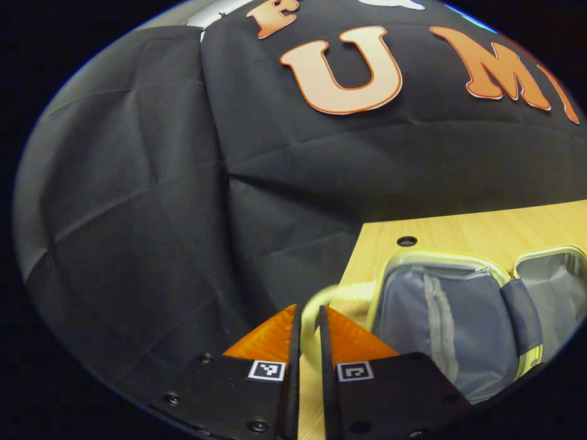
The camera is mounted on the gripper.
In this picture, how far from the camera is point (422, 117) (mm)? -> 371 mm or so.
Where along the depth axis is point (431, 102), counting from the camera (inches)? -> It's roughly 13.0 in from the lens.
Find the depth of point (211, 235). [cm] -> About 59.9 cm from the camera.
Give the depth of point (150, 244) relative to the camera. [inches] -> That's 17.6 in.
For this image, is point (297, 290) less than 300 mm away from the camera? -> No
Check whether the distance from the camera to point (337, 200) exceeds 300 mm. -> Yes
